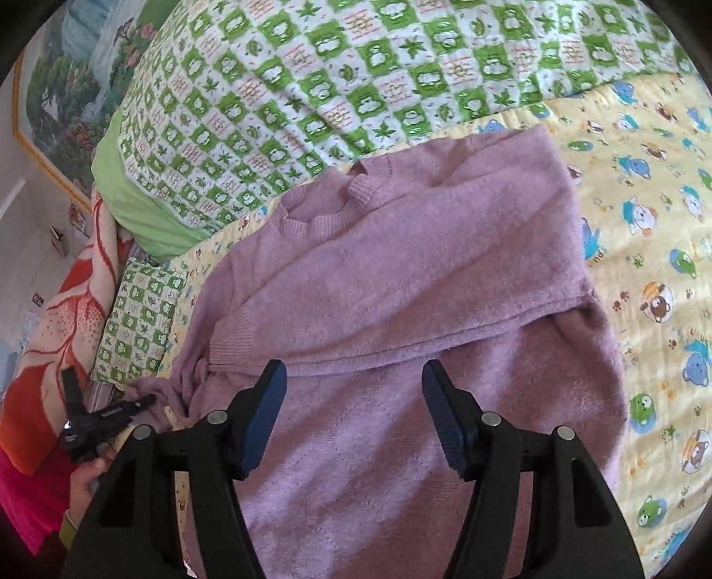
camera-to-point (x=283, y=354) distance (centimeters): 25.5
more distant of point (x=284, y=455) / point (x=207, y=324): point (x=207, y=324)
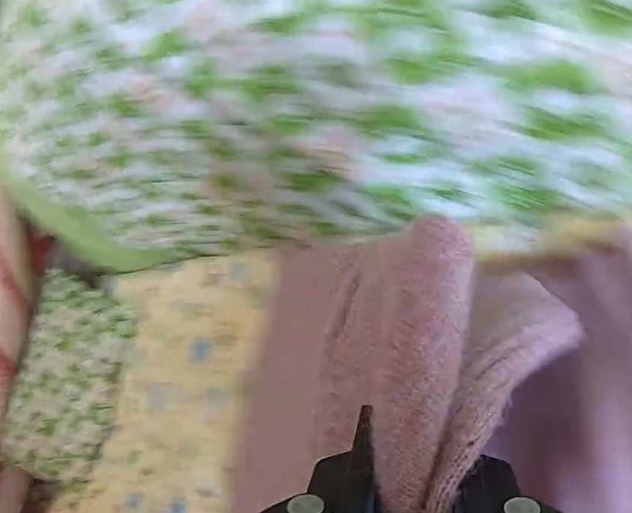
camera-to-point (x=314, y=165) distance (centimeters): 27.2
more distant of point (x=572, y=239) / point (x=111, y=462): point (x=111, y=462)
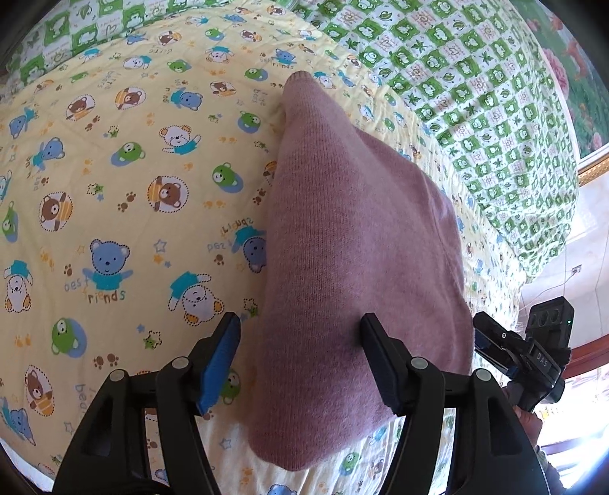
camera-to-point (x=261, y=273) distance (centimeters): 18.1
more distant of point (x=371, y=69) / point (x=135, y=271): point (x=371, y=69)
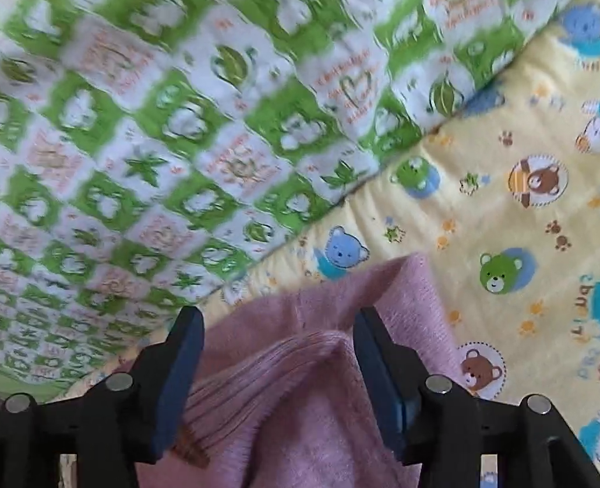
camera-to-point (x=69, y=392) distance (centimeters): 47.3
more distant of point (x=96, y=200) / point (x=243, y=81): point (x=96, y=200)
